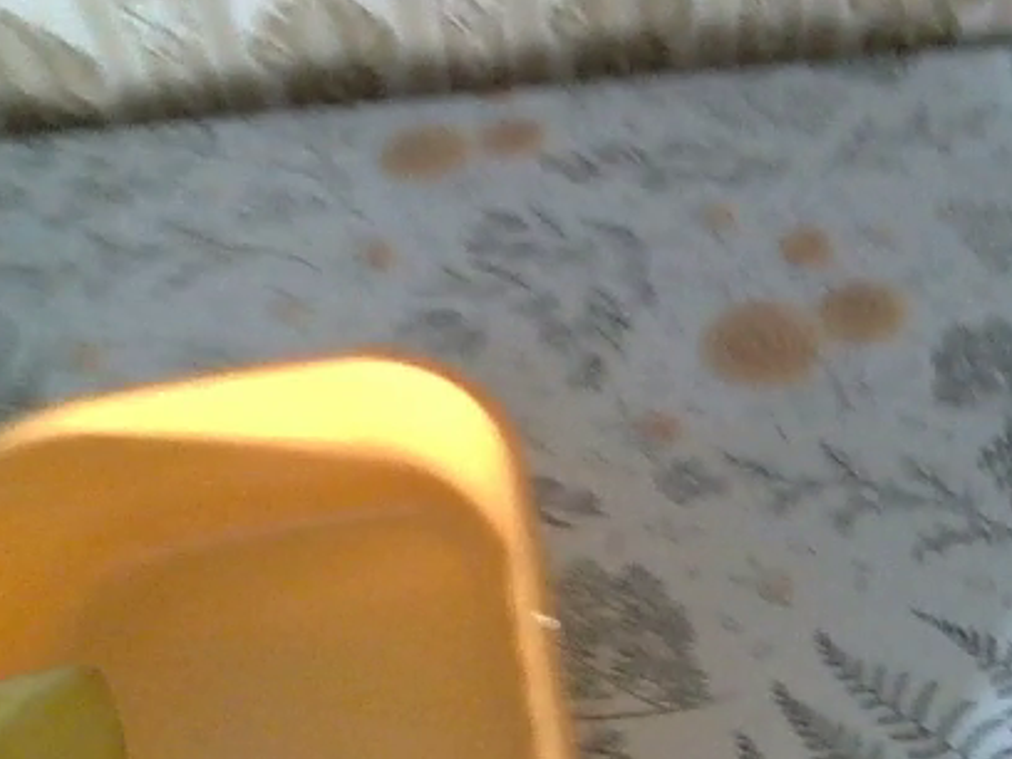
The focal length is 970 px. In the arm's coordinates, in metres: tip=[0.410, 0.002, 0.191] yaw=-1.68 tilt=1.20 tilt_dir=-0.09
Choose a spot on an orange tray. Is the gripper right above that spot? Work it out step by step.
Orange tray: at (288, 554)
Where the gripper would land: below the image
Offset right in the image ≈ -0.097 m
Offset up in the image ≈ 0.119 m
Image right, in the arm's axes = (cos(yaw), sin(yaw)) = (cos(-1.68), sin(-1.68)) = (-0.109, -0.994)
Image up, in the arm's axes = (-sin(yaw), cos(yaw)) = (0.994, -0.109)
Move = offset right × image right + offset up × image up = -0.097 × (-0.109, -0.994) + 0.119 × (0.994, -0.109) = (0.129, 0.083) m
New position = tip + move = (0.410, 0.002) + (0.129, 0.083) = (0.539, 0.085) m
Distance to move = √(0.129² + 0.083²) = 0.153 m
Lined up (within 0.02 m)? 0.153 ≥ 0.02, so no
